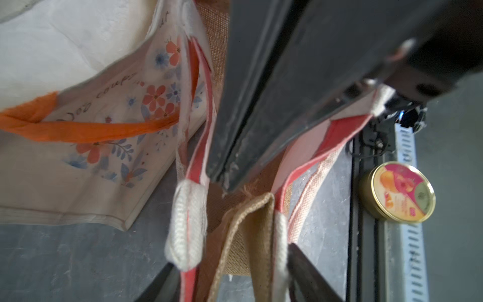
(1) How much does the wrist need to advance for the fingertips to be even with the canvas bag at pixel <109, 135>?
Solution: 8.1 cm.
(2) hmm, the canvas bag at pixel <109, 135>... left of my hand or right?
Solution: Left.
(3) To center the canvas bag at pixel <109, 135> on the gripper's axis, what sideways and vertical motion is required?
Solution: 11.9 cm left and 3.2 cm up.
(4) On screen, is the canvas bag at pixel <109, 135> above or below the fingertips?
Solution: Above.
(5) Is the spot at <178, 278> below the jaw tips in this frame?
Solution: Yes.
